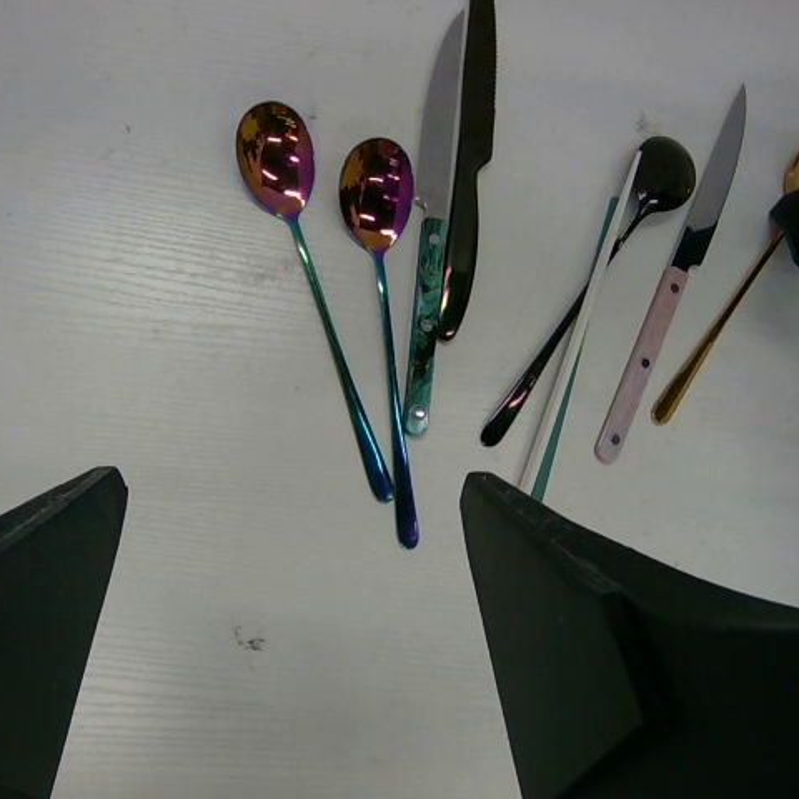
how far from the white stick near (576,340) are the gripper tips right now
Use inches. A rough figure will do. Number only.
10
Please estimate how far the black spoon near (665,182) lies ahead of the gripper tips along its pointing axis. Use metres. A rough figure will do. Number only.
0.24
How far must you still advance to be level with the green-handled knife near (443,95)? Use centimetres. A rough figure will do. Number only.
27
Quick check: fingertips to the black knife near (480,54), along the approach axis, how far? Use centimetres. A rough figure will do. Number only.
29
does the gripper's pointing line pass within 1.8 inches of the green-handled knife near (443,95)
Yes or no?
no
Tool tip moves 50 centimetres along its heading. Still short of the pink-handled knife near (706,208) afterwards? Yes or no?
no
